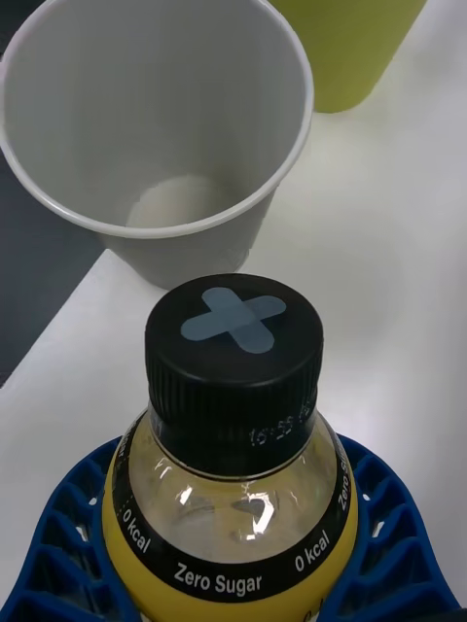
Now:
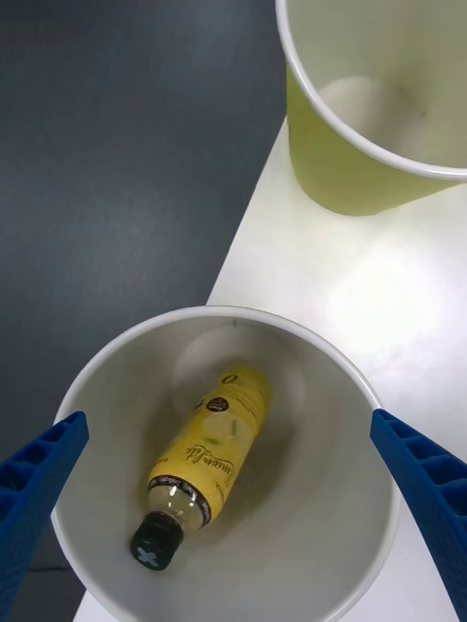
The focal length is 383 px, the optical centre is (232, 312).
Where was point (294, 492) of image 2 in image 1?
[223, 265]
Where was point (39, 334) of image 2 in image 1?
[0, 302]
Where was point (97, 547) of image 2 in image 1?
[24, 153]
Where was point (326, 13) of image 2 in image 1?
out of view
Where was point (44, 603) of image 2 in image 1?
out of view
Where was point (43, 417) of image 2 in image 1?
out of view
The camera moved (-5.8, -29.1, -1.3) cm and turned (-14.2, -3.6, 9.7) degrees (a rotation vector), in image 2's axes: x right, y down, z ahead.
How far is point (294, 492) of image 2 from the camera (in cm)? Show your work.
Same point in image 1: (223, 265)
Lens distortion: small
With the camera's turn undone = (223, 265) rotated by (14.2, 3.6, -9.7) degrees = (231, 164)
Disparity in y = 164 - 492 = -328 px
Pixels from centre = 164 - 312 = -148 px
Depth = (focal length · move down - pixels from centre · move ahead) / disparity = (383 · (-29.1) - (-148) · (-1.3)) / (-328) = (-11145.3 - 192.4) / (-328) = -11337.7 / (-328) = 34.6 cm
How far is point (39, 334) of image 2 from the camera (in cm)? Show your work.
Same point in image 1: (0, 302)
Lens distortion: small
With the camera's turn undone = (0, 302) rotated by (14.2, 3.6, -9.7) degrees = (20, 245)
Disparity in y = 245 - 334 = -89 px
Pixels from centre = 245 - 312 = -67 px
Depth = (focal length · move down - pixels from centre · move ahead) / disparity = (383 · (-29.1) - (-67) · (-1.3)) / (-89) = (-11145.3 - 87.1) / (-89) = -11232.4 / (-89) = 126.2 cm
